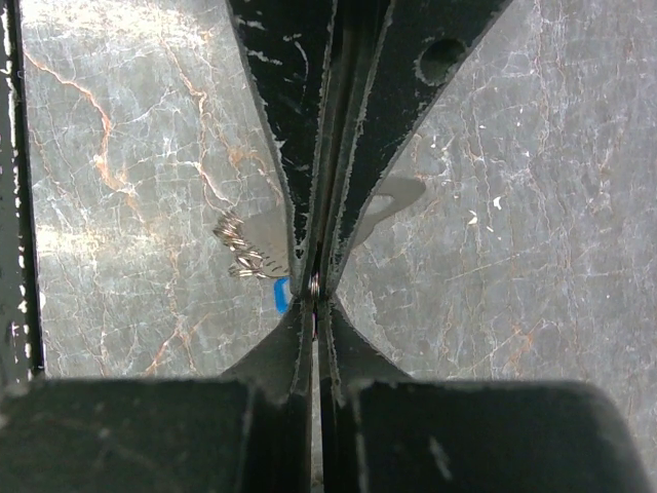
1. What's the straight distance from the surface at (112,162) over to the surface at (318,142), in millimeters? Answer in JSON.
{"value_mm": 258}
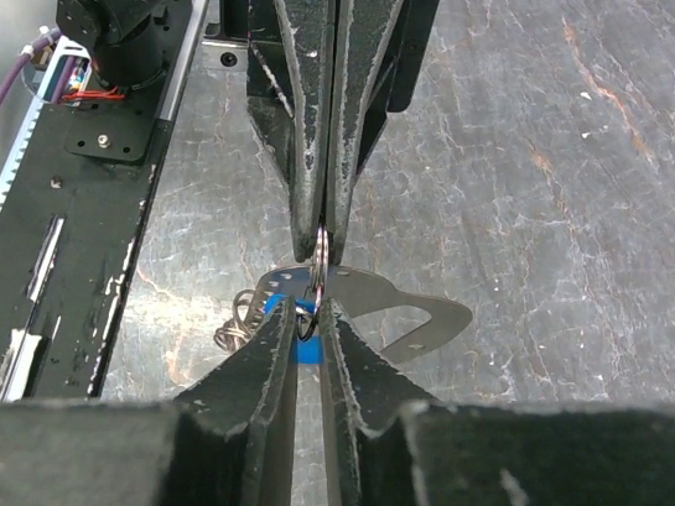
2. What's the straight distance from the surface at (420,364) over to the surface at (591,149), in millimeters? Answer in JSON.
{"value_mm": 264}
